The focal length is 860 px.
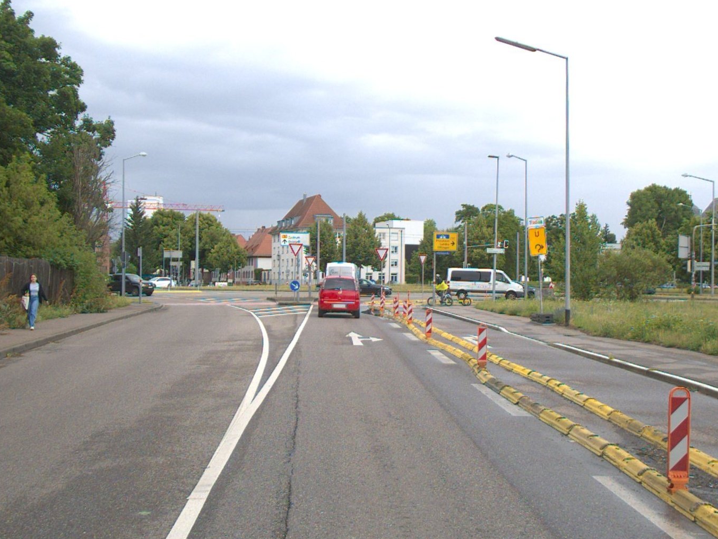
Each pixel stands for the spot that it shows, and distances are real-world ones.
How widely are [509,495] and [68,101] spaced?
45.2m

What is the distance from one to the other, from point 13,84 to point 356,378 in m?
34.7

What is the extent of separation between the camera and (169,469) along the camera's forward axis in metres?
6.93

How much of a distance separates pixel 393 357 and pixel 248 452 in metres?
9.38

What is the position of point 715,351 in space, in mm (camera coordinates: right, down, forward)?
(7175, 1574, 17337)

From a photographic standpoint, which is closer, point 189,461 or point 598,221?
point 189,461

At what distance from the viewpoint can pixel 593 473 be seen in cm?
691

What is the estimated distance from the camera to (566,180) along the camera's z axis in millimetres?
27815

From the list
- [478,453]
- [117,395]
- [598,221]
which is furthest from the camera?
[598,221]

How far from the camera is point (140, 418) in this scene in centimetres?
942

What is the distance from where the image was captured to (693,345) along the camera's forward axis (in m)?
18.4

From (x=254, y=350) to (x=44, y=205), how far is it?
31.8 m

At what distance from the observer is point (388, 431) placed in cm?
852

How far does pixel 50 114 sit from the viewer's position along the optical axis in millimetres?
45905

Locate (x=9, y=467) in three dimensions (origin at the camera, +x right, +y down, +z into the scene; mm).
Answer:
(-2910, 1571, 7069)

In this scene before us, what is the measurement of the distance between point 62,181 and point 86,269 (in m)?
7.61

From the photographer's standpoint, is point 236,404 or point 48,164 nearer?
point 236,404

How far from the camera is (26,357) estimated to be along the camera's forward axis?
17591 mm

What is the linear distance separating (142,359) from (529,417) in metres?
9.31

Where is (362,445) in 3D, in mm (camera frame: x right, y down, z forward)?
(27, 1543, 7842)

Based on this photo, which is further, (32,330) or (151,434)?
(32,330)

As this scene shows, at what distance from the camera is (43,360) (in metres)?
17.0

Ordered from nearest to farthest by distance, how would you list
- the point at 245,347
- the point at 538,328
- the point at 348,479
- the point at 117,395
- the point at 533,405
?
1. the point at 348,479
2. the point at 533,405
3. the point at 117,395
4. the point at 245,347
5. the point at 538,328
